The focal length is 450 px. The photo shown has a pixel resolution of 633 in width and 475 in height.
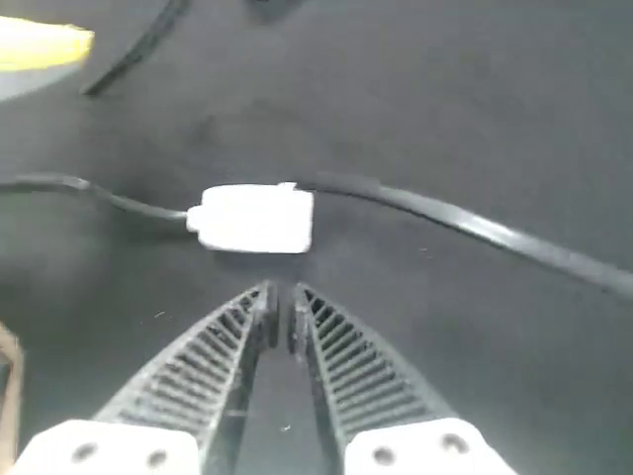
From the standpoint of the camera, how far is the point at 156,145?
9.14 inches

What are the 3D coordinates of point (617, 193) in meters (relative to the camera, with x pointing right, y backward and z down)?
(0.151, -0.221, -0.019)

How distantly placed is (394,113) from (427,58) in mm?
36

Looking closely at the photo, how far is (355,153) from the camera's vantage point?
0.23 m

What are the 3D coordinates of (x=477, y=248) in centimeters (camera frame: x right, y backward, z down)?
(8.0, -21.7, 0.8)

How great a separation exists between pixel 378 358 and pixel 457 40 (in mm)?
202

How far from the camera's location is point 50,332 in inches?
8.45

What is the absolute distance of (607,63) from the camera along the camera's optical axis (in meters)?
0.23

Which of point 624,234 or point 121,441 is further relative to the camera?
point 624,234

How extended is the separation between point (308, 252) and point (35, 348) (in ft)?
0.45

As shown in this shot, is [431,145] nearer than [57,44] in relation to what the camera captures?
No

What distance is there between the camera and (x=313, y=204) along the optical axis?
0.22 m

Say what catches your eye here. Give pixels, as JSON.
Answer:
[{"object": "long black cable", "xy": [495, 233]}]

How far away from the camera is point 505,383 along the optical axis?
0.20 meters

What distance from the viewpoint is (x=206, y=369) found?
0.10m

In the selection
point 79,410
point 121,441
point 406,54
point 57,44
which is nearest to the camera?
point 121,441

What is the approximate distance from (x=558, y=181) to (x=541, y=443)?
123 mm

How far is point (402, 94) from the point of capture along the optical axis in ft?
0.77
